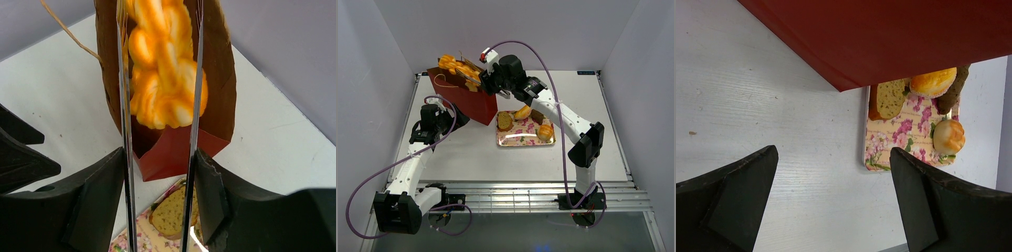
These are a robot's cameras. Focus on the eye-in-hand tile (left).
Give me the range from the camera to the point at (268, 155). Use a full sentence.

The z-distance from the camera to the point at (268, 155) is 47.2 centimetres.

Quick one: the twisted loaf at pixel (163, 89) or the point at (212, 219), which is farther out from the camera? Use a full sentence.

Of the pair the point at (212, 219) and the twisted loaf at pixel (163, 89), the one farther out is the twisted loaf at pixel (163, 89).

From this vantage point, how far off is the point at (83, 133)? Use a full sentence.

The distance between the camera and the point at (83, 133) comes out to 45.8 centimetres.

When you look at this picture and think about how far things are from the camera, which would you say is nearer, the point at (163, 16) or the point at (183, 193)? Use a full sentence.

Of the point at (183, 193) and the point at (163, 16), the one nearer the lens is the point at (163, 16).

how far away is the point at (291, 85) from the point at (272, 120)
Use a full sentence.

Measured in 3D, the distance from the point at (272, 120) to the point at (291, 85) is 9.9 centimetres.

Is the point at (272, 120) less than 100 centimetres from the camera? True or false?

True

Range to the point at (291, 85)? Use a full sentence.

Judging by eye, the point at (291, 85) is 50.2 centimetres from the camera.

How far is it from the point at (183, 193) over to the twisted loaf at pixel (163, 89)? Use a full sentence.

The Euclidean distance from the point at (183, 193) to the twisted loaf at pixel (163, 89) measures 29.7 centimetres.

